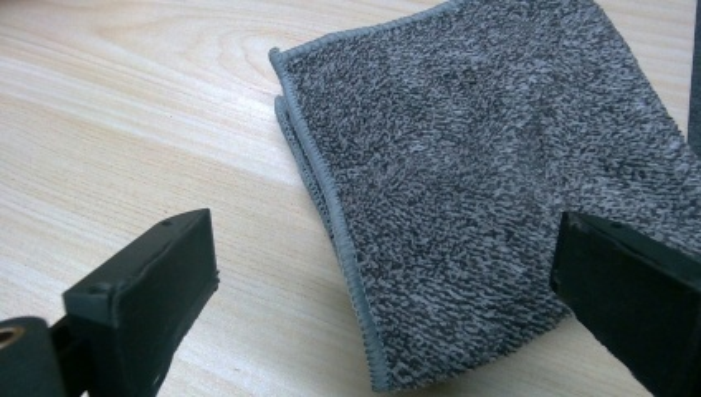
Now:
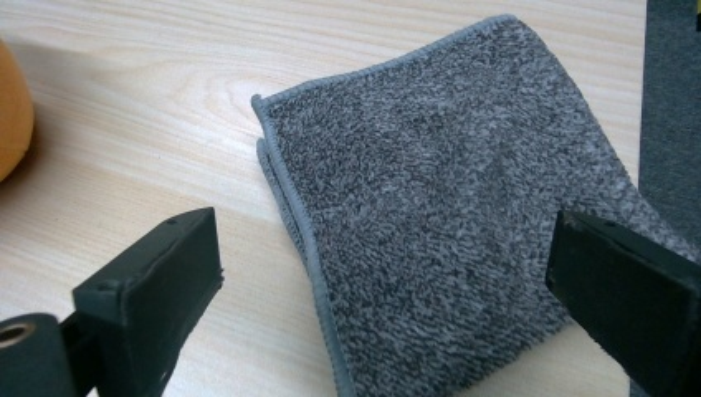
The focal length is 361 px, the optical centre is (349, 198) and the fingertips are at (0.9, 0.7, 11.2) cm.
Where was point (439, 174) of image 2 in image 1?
[473, 132]
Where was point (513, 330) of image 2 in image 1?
[554, 296]
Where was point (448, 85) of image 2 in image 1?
[482, 39]
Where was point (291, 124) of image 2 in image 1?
[312, 80]
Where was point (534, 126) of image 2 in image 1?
[577, 82]
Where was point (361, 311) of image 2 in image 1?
[390, 273]
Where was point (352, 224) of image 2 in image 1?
[380, 182]
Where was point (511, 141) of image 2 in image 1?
[551, 97]
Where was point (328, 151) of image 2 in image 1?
[352, 107]
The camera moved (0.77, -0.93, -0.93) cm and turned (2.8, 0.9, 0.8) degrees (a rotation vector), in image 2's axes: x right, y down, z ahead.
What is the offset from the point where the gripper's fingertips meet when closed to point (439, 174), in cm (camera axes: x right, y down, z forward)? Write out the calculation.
In image 1: (473, 132)
Lens distortion: small
Corrected for the turn = (473, 132) rotated by (-2.8, -0.9, -0.8) degrees = (465, 149)
Shift in x = 465 - 439 = 26 px
Pixels from centre = 465 - 349 = 116 px
Depth = (focal length * move right - pixels from centre * move ahead) / shift = (361 * 0.77 - 116 * (-0.93)) / 26 = (277.97 - (-107.88)) / 26 = 385.85 / 26 = 14.8 cm
Right of the camera = (x - centre x) * depth / focal length = (439 - 349) * 14.8 / 361 = 3.7 cm
Down from the camera = (y - centre y) * depth / focal length = (174 - 198) * 14.8 / 361 = -1.0 cm
Offset = (right, down, depth) - fingertips = (3.7, -1.0, 14.8) - (0.9, 0.7, 11.2) = (2.8, -1.7, 3.6) cm
Between the fingers? no
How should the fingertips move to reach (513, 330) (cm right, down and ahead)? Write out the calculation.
In image 1: (554, 296)
Lens distortion: small
Corrected for the turn = (554, 296) rotated by (-2.8, -0.9, -0.8) degrees = (551, 311)
Shift in x = 551 - 513 = 38 px
Pixels from centre = 551 - 349 = 202 px
Depth = (focal length * move right - pixels from centre * move ahead) / shift = (361 * 0.77 - 202 * (-0.93)) / 38 = (277.97 - (-187.86)) / 38 = 465.83 / 38 = 12.3 cm
Right of the camera = (x - centre x) * depth / focal length = (513 - 349) * 12.3 / 361 = 5.6 cm
Down from the camera = (y - centre y) * depth / focal length = (330 - 198) * 12.3 / 361 = 4.5 cm
Offset = (right, down, depth) - fingertips = (5.6, 4.5, 12.3) - (0.9, 0.7, 11.2) = (4.7, 3.8, 1.1) cm
Between the fingers? no
